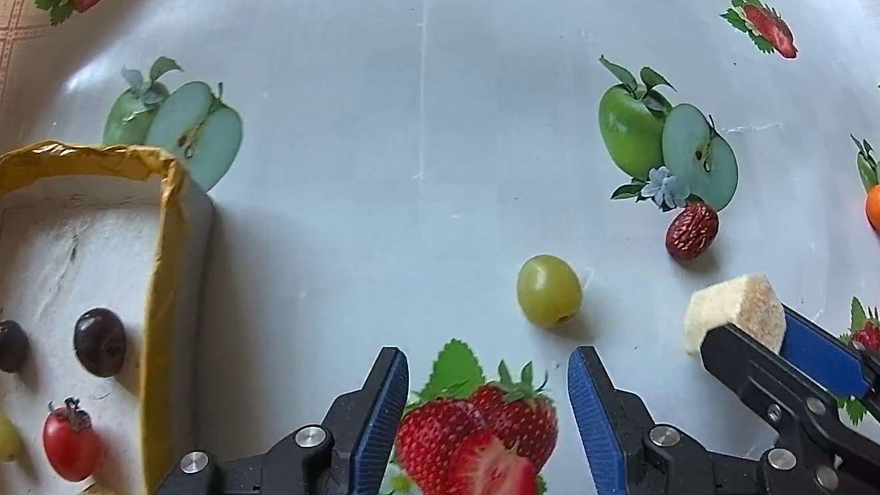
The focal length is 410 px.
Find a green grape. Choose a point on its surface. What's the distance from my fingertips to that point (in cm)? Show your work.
Where the fingertips would meet: pixel (486, 358), depth ≈ 13.1 cm
Green grape: pixel (549, 290), depth ≈ 14.5 cm
Forward = object depth - fingertip depth = 14.5 - 13.1 = 1.4 cm
Right of the fingertips ≈ 2.3 cm
Down from the fingertips ≈ -2.1 cm
Total distance = sqrt(forward^2 + right^2 + down^2) = sqrt(1.4^2 + 2.3^2 + (-2.1)^2) = 3.4 cm
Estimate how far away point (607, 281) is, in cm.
17.0
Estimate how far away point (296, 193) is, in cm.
15.5
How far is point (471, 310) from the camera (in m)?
0.156
